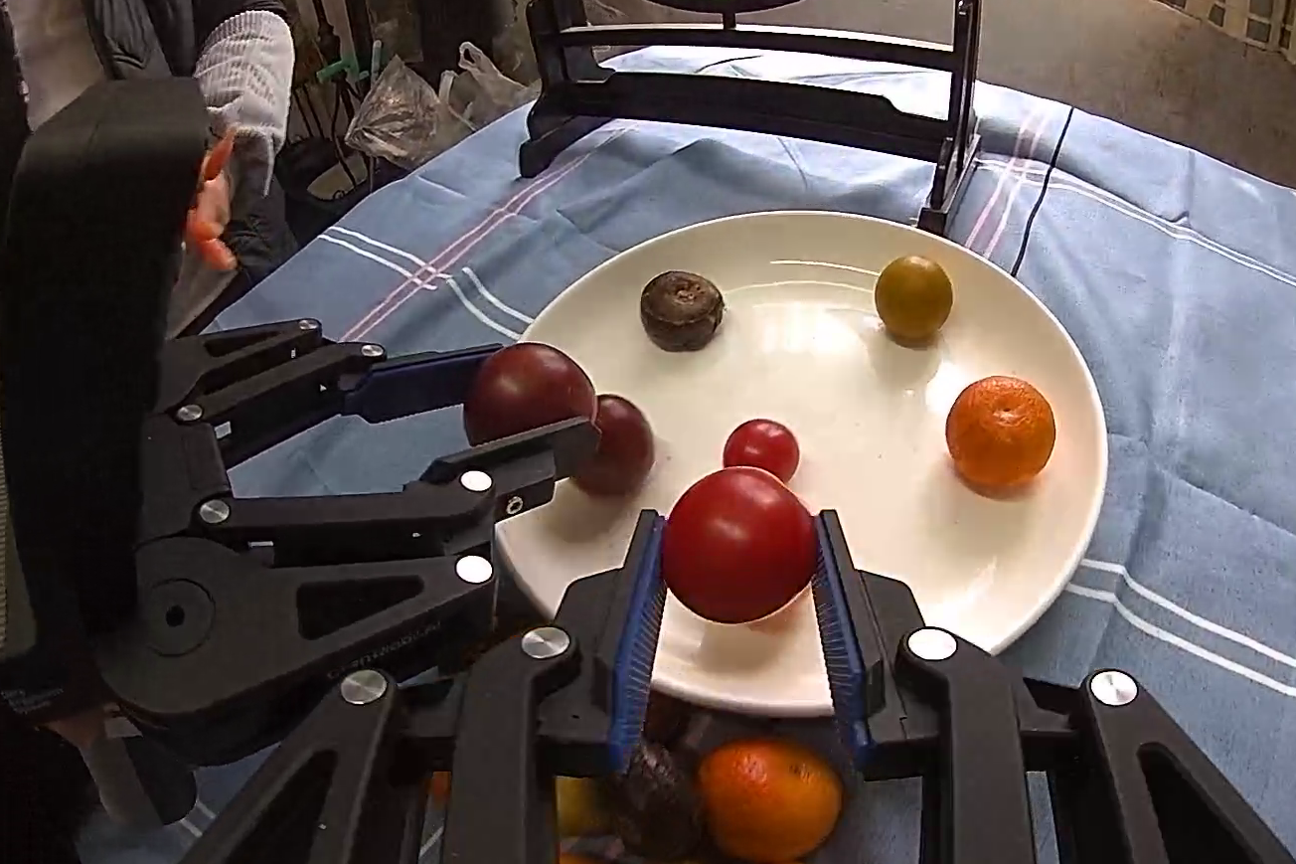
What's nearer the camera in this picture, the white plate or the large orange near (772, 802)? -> the large orange
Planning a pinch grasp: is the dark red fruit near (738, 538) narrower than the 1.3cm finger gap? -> no
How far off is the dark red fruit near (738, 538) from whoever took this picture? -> 10.5cm
